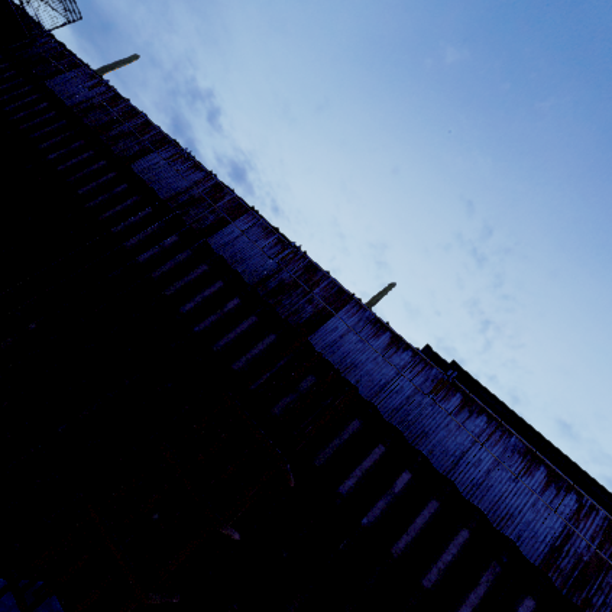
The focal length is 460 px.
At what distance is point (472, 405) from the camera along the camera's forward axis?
9756mm

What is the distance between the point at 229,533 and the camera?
8.21 ft

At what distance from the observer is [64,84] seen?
1618cm

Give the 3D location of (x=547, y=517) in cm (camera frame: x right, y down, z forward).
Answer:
(441, 379, 868)

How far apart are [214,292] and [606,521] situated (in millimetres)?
8230

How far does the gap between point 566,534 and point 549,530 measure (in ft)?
1.00

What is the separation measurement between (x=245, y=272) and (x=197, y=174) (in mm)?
3984

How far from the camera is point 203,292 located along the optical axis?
28.0 feet

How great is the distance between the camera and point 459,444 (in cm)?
938

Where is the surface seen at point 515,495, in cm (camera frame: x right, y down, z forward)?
(392, 347, 888)

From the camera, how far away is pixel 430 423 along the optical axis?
9631 millimetres

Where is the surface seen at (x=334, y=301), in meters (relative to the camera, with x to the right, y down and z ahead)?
(0.69, -0.18, 11.15)

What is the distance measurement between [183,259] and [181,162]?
6.21 meters

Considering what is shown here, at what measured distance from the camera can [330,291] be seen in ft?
37.2

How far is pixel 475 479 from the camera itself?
29.7ft

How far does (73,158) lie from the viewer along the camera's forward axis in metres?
10.7
